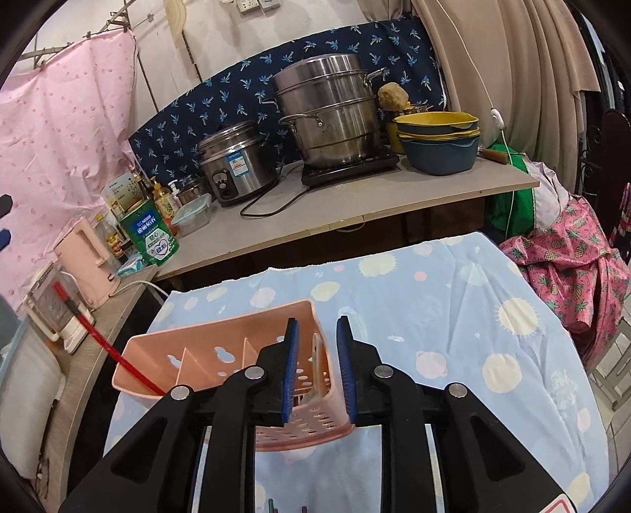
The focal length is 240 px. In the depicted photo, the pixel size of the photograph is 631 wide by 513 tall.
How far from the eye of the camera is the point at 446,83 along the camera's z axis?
0.622 m

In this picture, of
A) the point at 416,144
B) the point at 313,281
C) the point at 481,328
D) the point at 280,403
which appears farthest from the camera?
the point at 416,144

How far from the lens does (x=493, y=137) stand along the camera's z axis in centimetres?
70.1

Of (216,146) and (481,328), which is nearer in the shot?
(481,328)

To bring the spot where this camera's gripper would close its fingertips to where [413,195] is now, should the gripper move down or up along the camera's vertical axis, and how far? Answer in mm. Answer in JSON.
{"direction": "up", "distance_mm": 188}

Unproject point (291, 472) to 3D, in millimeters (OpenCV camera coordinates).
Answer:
(-25, 204, 176)

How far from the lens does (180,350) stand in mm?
189

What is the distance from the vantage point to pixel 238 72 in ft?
2.329

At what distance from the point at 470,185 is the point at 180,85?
1.251 metres

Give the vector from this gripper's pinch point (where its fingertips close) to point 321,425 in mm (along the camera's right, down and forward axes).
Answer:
(3, 98, 46)

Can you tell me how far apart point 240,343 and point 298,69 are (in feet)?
2.034

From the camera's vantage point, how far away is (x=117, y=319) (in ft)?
1.355

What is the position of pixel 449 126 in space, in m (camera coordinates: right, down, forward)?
(0.299, -0.314, 0.429)

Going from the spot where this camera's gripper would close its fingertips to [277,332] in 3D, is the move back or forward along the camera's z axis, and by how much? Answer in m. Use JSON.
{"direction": "forward", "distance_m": 0.052}

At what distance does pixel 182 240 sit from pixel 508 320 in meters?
0.845

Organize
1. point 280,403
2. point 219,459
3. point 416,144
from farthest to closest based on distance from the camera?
point 416,144 > point 280,403 > point 219,459

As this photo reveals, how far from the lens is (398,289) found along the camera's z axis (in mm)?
333

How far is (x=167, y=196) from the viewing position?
0.859 metres

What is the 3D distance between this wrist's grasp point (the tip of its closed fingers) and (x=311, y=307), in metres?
0.034

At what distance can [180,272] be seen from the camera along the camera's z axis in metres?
0.566

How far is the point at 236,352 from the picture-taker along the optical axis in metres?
0.192

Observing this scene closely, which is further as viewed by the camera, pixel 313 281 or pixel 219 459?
pixel 313 281

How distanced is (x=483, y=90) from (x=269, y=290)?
3.301ft

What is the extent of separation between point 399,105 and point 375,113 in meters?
0.116

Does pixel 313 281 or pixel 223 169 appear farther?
pixel 223 169

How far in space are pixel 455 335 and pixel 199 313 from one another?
1.358 ft

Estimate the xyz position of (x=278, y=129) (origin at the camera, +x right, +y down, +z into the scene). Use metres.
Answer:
(-0.159, -0.560, 0.892)
